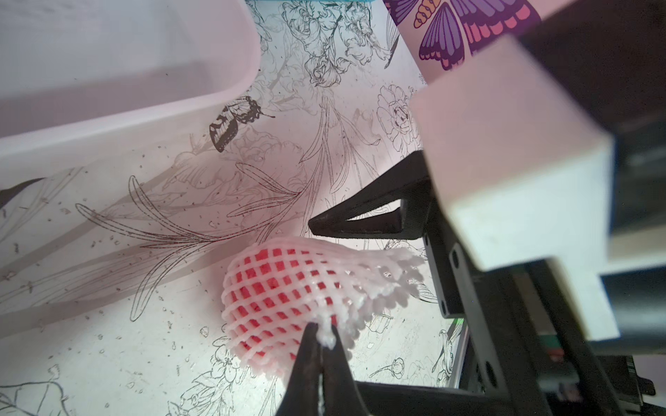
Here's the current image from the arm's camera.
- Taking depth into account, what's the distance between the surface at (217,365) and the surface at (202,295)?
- 1.8 in
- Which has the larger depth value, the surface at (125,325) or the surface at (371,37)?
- the surface at (371,37)
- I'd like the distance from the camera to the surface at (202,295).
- 6.4 in
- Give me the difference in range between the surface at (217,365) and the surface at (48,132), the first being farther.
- 3.0 in
